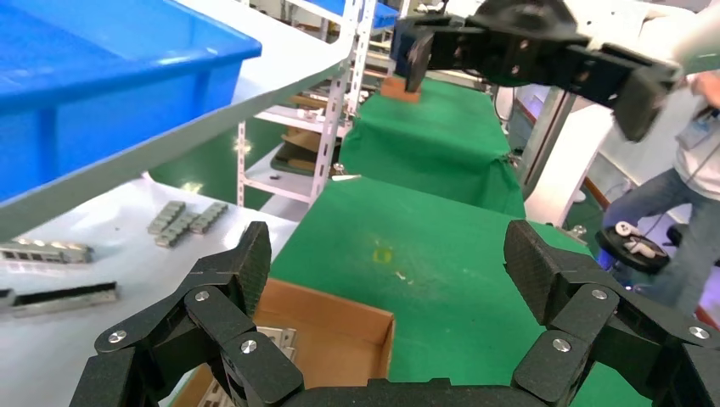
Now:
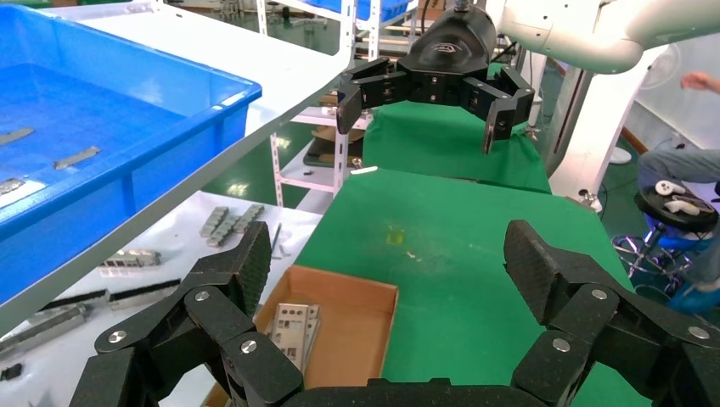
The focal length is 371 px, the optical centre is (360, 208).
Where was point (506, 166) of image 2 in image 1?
[485, 191]
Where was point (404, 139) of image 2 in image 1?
[384, 152]
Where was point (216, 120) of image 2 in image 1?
[202, 68]
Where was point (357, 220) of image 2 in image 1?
[339, 230]
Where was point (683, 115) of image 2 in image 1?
[634, 163]
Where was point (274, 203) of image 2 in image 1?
[237, 204]
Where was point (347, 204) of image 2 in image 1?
[327, 212]
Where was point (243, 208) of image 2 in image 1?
[203, 205]
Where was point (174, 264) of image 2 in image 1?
[109, 264]
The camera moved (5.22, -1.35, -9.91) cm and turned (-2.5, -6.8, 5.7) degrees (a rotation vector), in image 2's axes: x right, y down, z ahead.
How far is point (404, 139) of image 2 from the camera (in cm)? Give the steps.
In image 1: (384, 152)
Lens distortion: small
With the camera's turn undone = (384, 152) rotated by (2.5, 6.8, -5.7) degrees = (422, 130)
Shift in x = 422 − 404 = 18 px
Pixels from centre = 422 − 360 = 62 px
Depth = (focal length × move right − pixels from centre × move ahead) / shift = (371 × 5.22 − 62 × (-9.91)) / 18 = (1936.62 − (-614.42)) / 18 = 2551.04 / 18 = 141.7 cm
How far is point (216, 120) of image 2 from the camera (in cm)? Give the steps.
In image 1: (202, 68)
Lens distortion: small
With the camera's turn undone = (202, 68) rotated by (2.5, 6.8, -5.7) degrees = (236, 70)
Shift in y = 70 − 120 = -50 px
Pixels from centre = 70 − 208 = -138 px
Depth = (focal length × move down − pixels from centre × move ahead) / shift = (371 × (-1.35) − (-138) × (-9.91)) / (-50) = (-500.85 − 1367.58) / (-50) = -1868.43 / (-50) = 37.4 cm
